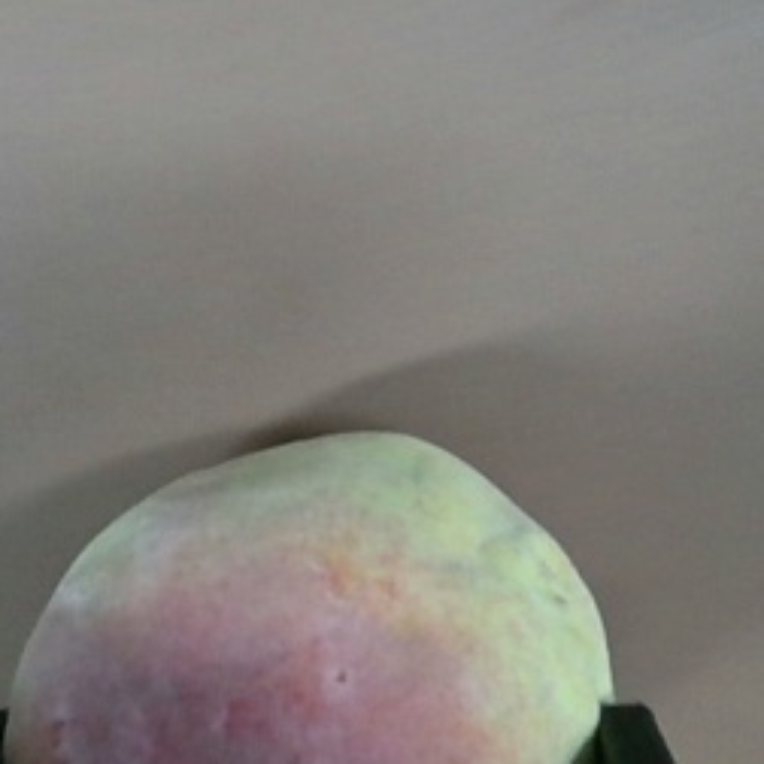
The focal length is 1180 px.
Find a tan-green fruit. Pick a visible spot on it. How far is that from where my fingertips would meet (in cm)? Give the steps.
Where the fingertips would meet: pixel (306, 744), depth ~ 16.4 cm
Tan-green fruit: pixel (310, 689), depth ~ 12.8 cm
Forward = object depth - fingertip depth = 12.8 - 16.4 = -3.6 cm
Right of the fingertips ~ 0.3 cm
Down from the fingertips ~ -1.9 cm
Total distance = sqrt(forward**2 + right**2 + down**2) = sqrt((-3.6)**2 + 0.3**2 + (-1.9)**2) = 4.1 cm
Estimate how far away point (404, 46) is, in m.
0.175
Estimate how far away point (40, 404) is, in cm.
18.4
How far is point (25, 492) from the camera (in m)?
0.187
